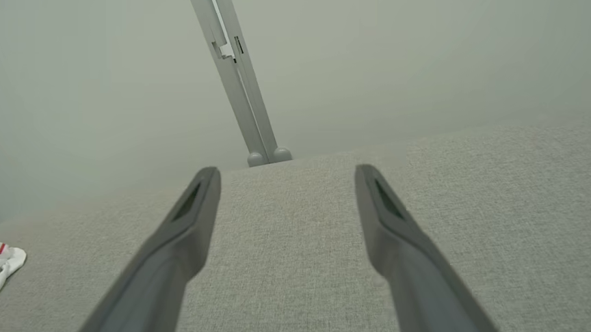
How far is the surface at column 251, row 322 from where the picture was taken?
25.3 cm
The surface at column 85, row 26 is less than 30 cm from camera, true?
No
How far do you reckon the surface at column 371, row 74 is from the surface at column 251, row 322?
55.3 cm
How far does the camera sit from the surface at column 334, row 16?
62.9 cm
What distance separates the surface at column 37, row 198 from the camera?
98.6 cm
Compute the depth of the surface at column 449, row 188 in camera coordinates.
32.7 cm
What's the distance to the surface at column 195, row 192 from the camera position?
9.8 cm
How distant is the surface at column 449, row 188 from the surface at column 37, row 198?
114.8 cm
